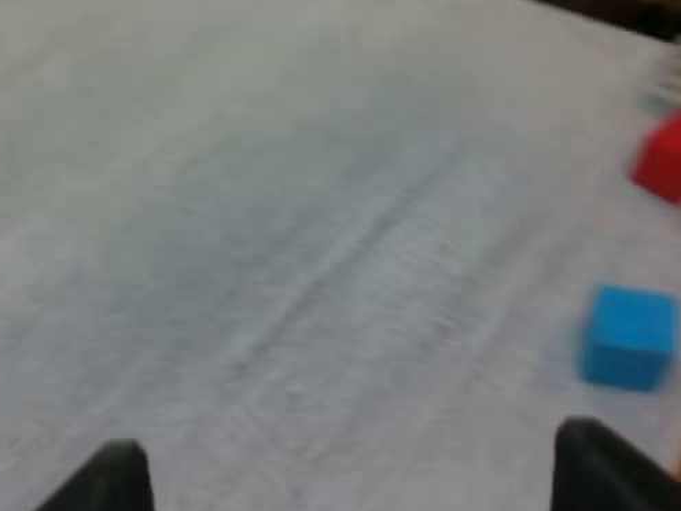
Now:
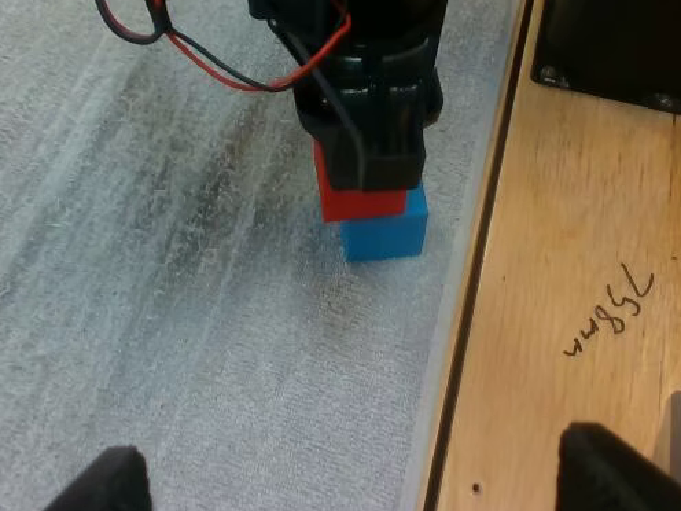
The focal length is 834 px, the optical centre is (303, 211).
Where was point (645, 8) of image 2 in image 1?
out of view
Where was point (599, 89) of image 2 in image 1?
out of view
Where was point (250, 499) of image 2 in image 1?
out of view
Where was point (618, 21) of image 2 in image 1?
out of view
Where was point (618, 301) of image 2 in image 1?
out of view
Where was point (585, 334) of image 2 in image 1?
out of view
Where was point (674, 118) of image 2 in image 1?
out of view
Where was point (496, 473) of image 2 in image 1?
out of view
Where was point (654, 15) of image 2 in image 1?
out of view
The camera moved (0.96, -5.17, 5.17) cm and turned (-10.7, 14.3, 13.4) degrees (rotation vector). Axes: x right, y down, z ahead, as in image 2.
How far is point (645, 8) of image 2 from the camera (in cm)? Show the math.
In image 1: out of view, so can't triangulate
Depth by eye ≈ 44.0 cm
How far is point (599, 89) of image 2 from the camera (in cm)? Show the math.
In image 1: out of view, so can't triangulate
Depth by eye ≈ 49.9 cm
